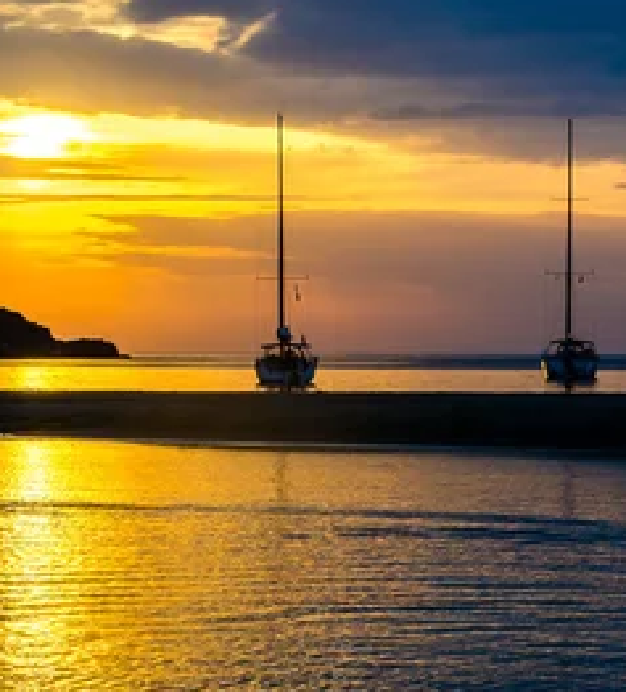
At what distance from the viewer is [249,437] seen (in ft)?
233

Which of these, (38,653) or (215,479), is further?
(215,479)

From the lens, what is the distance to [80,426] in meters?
77.8

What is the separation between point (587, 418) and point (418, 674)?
53.8 metres

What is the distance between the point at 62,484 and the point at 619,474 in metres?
15.7

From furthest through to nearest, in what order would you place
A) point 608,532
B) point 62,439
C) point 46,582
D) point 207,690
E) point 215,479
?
point 62,439 → point 215,479 → point 608,532 → point 46,582 → point 207,690

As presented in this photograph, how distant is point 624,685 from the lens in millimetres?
18138

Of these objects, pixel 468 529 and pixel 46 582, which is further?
pixel 468 529

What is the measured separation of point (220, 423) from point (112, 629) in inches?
2082

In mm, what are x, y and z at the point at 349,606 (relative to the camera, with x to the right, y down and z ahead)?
(496, 3500, 24107)

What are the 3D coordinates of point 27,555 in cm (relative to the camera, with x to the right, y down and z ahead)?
(-488, 359, 3062)

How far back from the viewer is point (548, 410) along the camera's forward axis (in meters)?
75.1

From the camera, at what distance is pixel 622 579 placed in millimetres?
26835

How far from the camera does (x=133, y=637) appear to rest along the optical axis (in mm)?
21420

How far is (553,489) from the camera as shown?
44.9 meters

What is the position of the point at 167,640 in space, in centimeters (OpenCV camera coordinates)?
(-171, 348, 2116)

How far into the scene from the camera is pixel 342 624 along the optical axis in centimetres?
2237

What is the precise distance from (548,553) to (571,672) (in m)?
11.6

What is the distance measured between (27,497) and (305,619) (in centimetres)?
2164

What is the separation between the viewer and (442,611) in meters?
23.4

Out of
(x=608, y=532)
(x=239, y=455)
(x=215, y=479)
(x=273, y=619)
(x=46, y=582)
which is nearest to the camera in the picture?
(x=273, y=619)

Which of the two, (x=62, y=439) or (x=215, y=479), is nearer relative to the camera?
(x=215, y=479)

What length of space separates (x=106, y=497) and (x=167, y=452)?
754 inches
